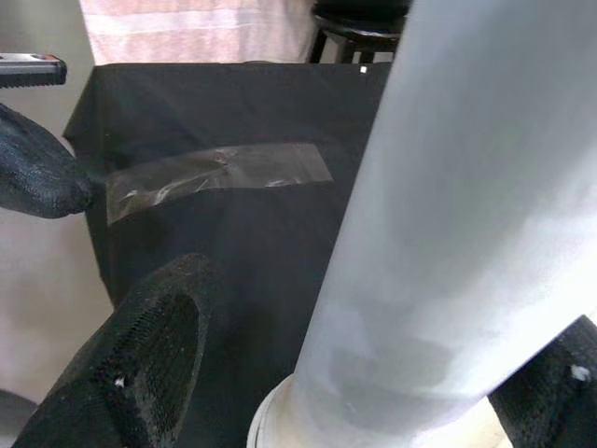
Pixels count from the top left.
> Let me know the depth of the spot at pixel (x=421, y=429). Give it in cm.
7.3 cm
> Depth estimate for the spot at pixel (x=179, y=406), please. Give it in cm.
7.4 cm
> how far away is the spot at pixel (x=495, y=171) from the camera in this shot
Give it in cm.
4.3 cm
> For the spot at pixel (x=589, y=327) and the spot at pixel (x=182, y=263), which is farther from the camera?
the spot at pixel (x=182, y=263)
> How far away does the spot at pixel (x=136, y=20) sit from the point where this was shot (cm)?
71.2 cm
